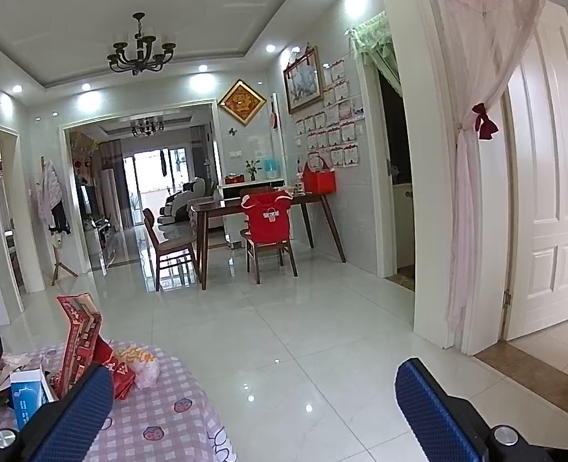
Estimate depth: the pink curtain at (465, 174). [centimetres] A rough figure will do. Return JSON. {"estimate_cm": 150}
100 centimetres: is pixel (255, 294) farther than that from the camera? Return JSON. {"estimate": true}
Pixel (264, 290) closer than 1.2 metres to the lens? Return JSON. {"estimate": false}
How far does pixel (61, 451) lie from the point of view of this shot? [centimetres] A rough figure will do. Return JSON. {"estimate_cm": 7}
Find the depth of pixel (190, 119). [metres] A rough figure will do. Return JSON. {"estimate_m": 5.01}
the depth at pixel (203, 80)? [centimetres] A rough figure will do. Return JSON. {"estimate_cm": 430}
